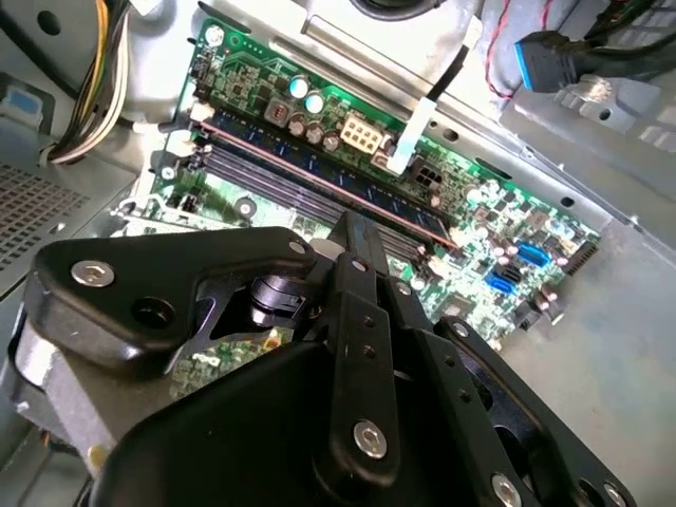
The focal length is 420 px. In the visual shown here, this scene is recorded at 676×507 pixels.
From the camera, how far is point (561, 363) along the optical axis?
0.244m

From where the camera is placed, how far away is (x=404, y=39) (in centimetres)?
20.2

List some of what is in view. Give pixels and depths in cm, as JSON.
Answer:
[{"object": "ram", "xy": [317, 174], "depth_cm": 19.2}]

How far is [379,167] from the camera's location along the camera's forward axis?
213mm

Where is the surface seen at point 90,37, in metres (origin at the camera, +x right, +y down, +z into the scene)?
(-0.116, -0.102, 0.195)

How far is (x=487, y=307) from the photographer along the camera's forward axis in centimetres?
27.3

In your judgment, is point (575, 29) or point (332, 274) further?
point (575, 29)

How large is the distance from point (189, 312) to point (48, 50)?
0.199 meters

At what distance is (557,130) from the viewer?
0.558ft

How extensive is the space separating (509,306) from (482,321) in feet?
0.066

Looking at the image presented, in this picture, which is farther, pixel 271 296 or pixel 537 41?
pixel 537 41

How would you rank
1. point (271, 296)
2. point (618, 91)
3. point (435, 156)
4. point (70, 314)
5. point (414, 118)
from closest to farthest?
point (70, 314) → point (271, 296) → point (618, 91) → point (414, 118) → point (435, 156)

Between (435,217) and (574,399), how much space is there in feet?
0.414

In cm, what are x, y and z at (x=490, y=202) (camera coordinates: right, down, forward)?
(8.6, -2.8, 23.4)

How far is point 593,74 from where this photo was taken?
0.484ft

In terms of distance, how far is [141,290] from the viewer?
0.234 ft

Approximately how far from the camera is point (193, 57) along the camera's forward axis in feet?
0.628

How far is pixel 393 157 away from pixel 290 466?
0.522ft
